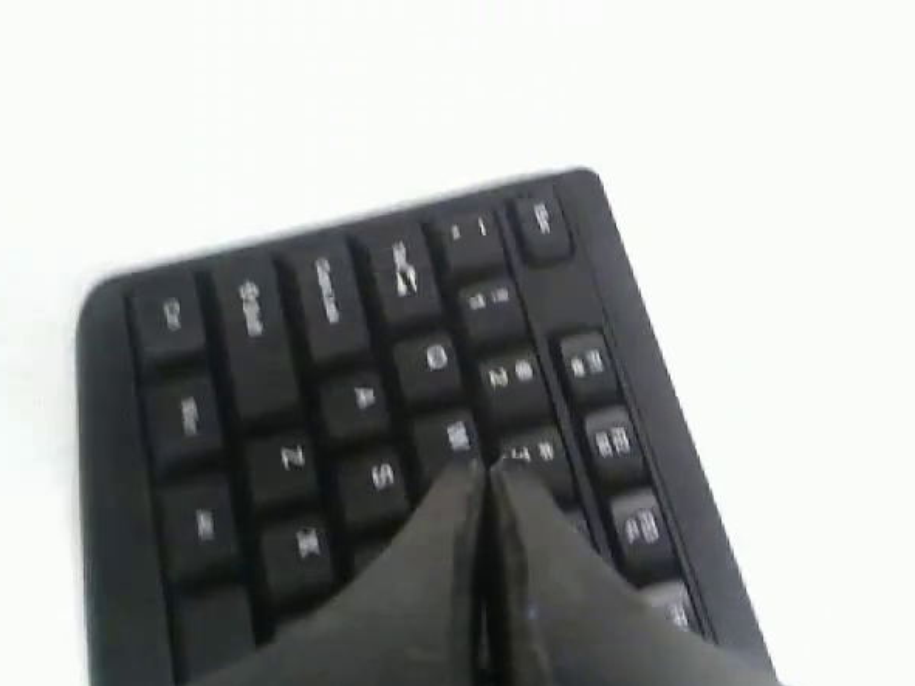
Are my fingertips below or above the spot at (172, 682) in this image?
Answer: above
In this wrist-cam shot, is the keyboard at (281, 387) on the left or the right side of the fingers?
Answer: left
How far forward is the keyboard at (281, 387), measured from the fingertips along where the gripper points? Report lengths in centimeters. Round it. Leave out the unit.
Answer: 6
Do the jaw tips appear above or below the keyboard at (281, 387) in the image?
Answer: below
